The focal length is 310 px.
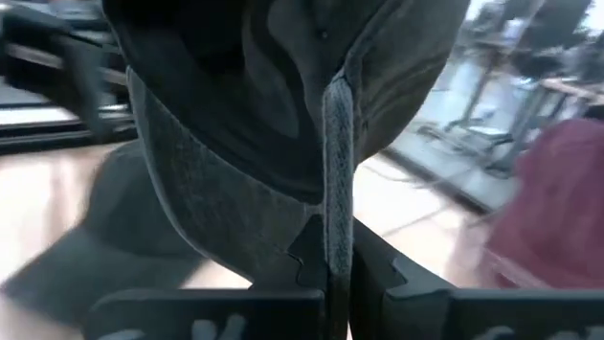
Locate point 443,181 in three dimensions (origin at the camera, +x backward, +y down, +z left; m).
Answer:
(-0.600, 0.022, -0.275)

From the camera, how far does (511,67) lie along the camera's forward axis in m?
3.09

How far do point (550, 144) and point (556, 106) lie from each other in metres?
3.24

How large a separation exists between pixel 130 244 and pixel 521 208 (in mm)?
438

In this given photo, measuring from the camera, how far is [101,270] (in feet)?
0.93

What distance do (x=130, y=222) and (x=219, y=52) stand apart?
24.8 cm

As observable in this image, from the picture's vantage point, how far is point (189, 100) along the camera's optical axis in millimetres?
127

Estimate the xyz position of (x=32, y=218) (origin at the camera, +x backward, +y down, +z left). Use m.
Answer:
(-0.377, 0.060, 0.330)

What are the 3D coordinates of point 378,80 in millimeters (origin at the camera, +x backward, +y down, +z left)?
(-89, -25, -22)

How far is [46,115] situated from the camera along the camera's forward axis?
567 mm

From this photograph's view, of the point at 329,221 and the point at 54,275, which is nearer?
the point at 329,221

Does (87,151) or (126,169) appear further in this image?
(87,151)

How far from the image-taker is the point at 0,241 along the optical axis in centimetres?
34.1

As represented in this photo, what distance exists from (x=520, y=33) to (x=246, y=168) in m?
3.79

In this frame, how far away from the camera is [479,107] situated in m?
3.38

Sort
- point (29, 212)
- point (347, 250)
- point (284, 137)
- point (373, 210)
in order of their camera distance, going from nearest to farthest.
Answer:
point (347, 250) < point (284, 137) < point (29, 212) < point (373, 210)

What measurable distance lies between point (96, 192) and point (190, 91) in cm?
27.0

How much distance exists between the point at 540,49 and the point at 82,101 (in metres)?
3.73

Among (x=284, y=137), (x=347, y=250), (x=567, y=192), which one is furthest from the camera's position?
(x=567, y=192)

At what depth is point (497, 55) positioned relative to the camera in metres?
3.15

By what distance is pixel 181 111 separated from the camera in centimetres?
12.6

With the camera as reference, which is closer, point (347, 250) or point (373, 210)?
point (347, 250)

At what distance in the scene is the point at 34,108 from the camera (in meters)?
0.59
